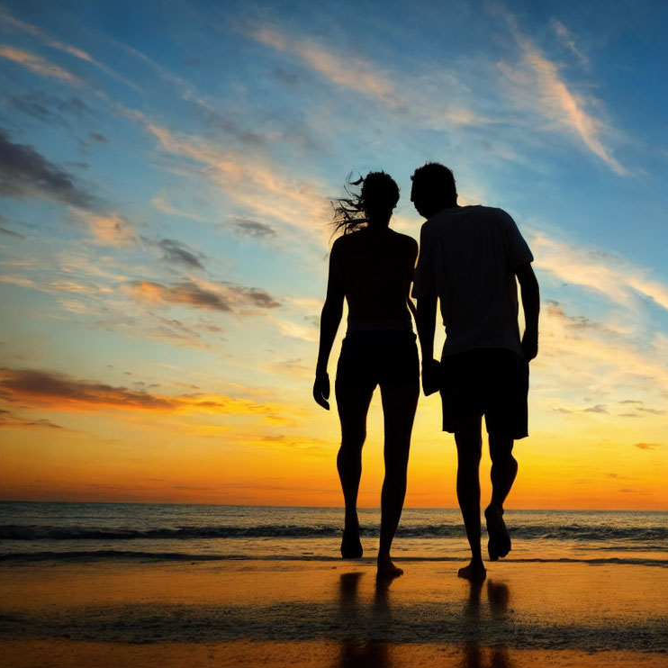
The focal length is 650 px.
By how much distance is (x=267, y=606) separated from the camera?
268cm

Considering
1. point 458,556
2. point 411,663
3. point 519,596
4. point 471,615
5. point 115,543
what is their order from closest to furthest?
point 411,663, point 471,615, point 519,596, point 458,556, point 115,543

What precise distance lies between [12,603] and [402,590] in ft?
5.74

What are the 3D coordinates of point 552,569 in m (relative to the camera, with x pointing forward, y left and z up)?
(4.41, -1.47, -1.58)

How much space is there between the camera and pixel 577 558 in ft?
17.7

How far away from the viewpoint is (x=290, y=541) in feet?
30.3

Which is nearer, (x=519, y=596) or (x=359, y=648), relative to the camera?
(x=359, y=648)

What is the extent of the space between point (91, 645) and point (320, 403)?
2395 mm

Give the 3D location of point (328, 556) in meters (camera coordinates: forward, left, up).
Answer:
(5.74, 0.05, -1.95)

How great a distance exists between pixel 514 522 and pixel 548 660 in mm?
20662

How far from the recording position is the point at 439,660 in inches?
68.4

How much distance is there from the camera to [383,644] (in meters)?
1.93

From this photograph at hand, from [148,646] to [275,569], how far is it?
2.49m

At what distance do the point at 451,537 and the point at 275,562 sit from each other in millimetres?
8454

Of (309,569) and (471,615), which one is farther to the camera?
(309,569)

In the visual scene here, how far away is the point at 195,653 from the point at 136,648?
194 mm

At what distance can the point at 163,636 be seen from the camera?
206 centimetres

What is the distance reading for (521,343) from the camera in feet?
12.3

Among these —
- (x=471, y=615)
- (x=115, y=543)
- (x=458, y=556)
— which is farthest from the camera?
(x=115, y=543)

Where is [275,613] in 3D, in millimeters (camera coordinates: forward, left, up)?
(2499, 225, -1067)

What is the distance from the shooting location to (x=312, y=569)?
430cm

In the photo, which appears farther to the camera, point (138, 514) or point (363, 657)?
point (138, 514)

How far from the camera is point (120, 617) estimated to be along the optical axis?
2.41m
